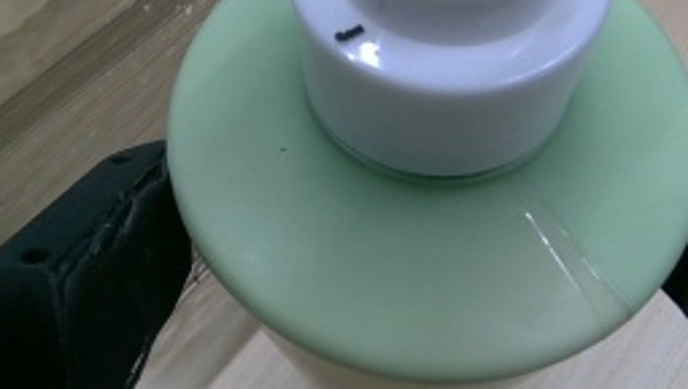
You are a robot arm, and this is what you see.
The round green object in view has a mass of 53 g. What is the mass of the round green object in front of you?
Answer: 53 g
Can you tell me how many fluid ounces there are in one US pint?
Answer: There are 16 US fluid ounces in one US pint.
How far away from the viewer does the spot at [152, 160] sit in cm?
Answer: ~8.6 centimeters
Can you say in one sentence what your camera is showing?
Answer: A close view of a pale green, round object with a glossy white cylindrical part on top, with dark gripper parts at the sides and a wood-like surface behind.
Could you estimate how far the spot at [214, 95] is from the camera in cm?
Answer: ~8.1 centimeters
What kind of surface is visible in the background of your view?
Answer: A light, wood-like surface
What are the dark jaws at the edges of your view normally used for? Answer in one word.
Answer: Gripping
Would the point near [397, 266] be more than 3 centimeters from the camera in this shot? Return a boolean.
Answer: true
